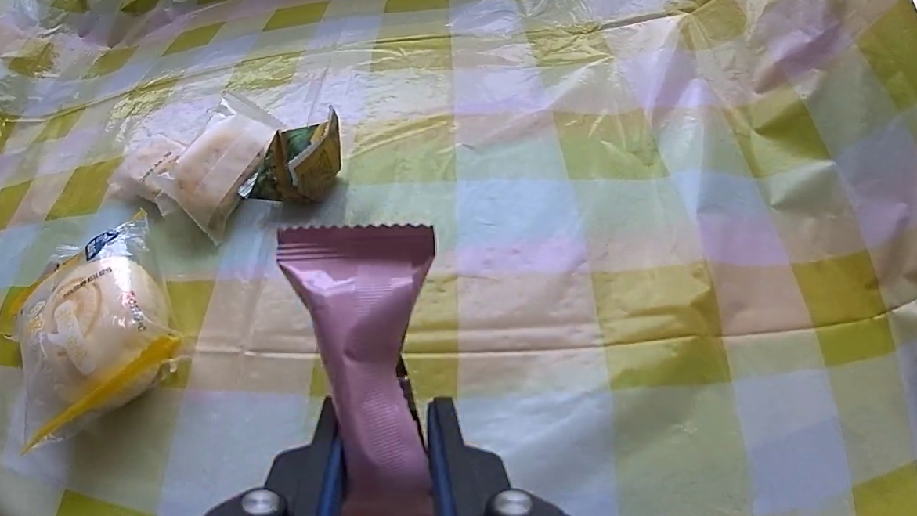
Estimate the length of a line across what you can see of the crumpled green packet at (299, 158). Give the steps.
Real size ≈ 3.6 cm
Opposite edges: (271, 142), (335, 179)
Size in the image = sqrt((335 - 271)^2 + (179 - 142)^2) = 74 px
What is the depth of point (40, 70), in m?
0.406
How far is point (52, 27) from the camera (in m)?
0.418
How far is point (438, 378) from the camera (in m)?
0.177
